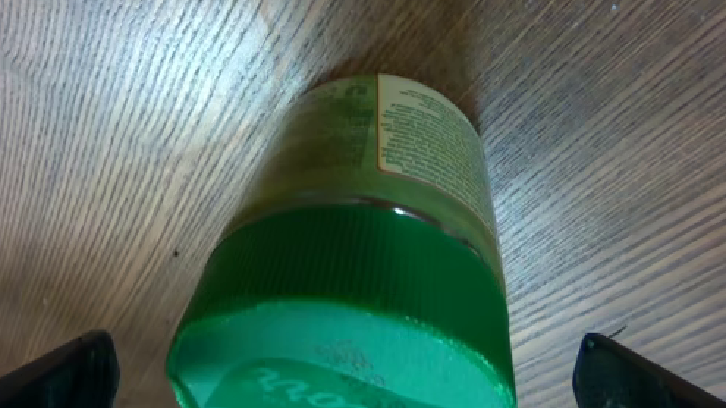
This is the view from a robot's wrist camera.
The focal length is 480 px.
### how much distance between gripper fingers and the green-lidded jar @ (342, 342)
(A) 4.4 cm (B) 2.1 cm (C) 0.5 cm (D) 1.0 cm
(B)

